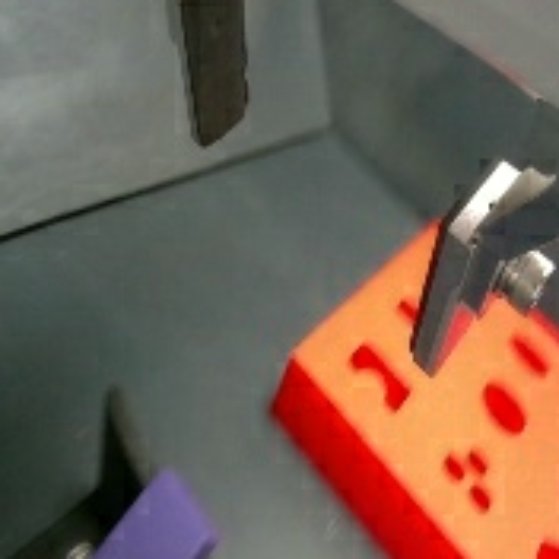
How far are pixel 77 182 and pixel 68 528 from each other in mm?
215

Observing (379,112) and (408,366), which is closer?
(408,366)

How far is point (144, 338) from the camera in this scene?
35.5 cm

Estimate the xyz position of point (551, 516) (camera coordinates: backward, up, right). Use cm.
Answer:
(-31.2, -11.6, 17.8)

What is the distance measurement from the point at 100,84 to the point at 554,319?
46.2cm

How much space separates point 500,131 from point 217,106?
1.422 ft

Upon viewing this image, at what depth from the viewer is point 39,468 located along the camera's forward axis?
0.280 meters

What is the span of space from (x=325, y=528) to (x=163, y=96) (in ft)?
1.031

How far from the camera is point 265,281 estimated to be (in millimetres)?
432

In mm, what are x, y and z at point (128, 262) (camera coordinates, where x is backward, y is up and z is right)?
(-393, 10, -118)

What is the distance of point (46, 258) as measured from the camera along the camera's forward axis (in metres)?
0.368

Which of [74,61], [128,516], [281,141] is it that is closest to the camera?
[128,516]

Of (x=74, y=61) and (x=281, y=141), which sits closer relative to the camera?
(x=74, y=61)

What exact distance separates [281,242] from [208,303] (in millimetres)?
103

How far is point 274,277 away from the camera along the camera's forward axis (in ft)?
1.436

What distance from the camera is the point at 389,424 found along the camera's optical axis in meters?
0.313

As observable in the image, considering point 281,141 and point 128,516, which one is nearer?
point 128,516

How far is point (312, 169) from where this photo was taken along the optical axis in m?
0.561

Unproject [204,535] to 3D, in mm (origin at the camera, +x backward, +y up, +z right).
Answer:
(-203, -80, -31)

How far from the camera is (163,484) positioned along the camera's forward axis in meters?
0.210

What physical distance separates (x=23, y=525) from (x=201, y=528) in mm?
119

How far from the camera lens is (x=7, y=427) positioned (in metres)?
0.287

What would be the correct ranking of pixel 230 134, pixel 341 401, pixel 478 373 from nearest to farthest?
1. pixel 341 401
2. pixel 478 373
3. pixel 230 134
